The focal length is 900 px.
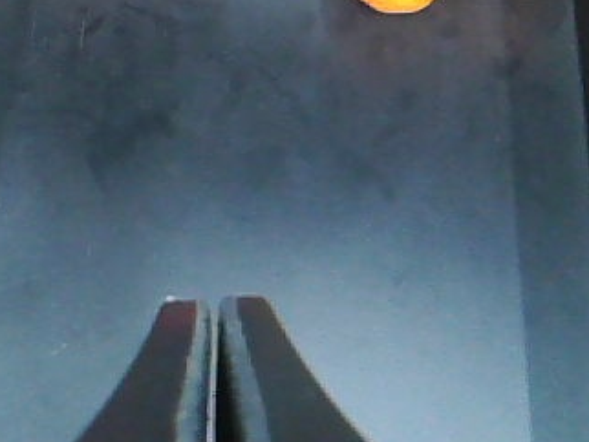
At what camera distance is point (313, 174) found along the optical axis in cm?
53.7

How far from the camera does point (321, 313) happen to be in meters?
0.51

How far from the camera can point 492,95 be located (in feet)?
1.85

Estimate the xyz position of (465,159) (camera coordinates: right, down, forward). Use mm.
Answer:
(101, -37, 548)

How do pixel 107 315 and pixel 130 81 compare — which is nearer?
pixel 107 315

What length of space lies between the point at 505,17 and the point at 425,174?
12.4 centimetres

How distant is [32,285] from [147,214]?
7.6cm

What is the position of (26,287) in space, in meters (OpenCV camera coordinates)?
(-0.148, 0.038, 0.498)

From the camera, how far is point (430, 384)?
1.644 feet

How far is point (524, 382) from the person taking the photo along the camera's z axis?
506 mm

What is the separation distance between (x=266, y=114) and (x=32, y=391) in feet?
0.69

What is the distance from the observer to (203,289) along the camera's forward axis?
50.8 centimetres

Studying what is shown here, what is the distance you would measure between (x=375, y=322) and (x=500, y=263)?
0.08 meters

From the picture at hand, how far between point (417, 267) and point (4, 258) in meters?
0.23

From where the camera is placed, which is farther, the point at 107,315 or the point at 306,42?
the point at 306,42

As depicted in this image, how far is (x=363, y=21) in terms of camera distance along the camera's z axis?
22.61 inches

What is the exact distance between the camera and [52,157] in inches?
20.70

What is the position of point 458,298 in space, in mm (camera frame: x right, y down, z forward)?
(90, 42, 518)

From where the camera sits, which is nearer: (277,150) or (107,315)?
(107,315)

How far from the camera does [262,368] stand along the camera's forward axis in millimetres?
97

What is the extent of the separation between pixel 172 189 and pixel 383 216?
0.12m
